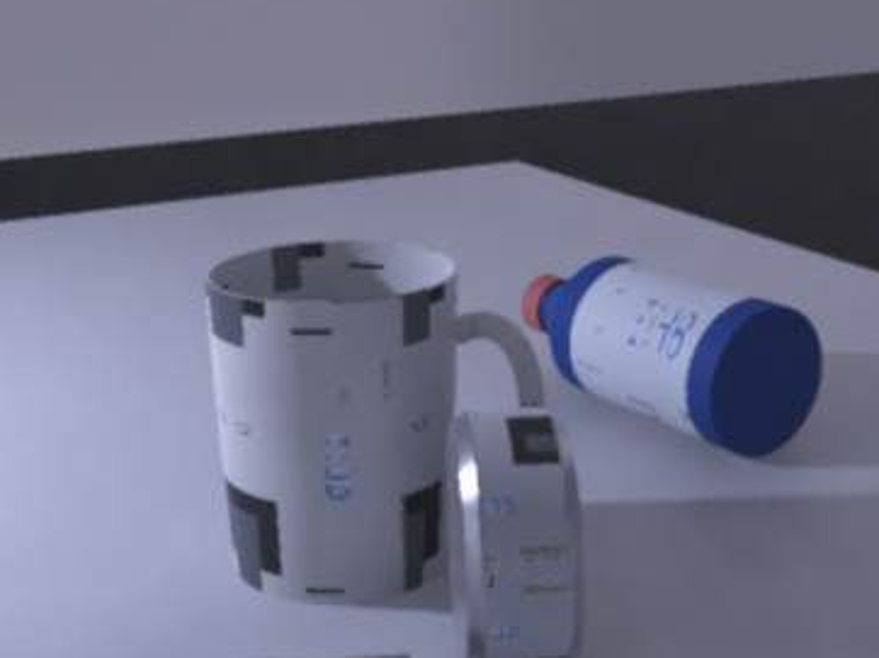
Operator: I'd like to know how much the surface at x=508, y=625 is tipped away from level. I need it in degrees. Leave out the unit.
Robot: 80
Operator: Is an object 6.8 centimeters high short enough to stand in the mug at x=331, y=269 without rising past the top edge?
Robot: Yes
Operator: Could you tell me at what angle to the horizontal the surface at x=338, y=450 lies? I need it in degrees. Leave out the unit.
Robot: 88
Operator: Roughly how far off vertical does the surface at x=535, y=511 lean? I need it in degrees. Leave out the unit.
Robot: 37
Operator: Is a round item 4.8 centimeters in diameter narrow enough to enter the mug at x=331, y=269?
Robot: Yes
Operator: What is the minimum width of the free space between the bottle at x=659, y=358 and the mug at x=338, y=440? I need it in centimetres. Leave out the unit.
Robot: 11.3
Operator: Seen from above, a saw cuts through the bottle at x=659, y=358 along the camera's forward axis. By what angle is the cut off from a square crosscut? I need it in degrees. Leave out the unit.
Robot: 56
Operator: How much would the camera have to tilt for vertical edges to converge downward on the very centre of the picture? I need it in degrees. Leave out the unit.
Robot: 73
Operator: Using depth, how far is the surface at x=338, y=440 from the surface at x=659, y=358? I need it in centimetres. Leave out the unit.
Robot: 19.6
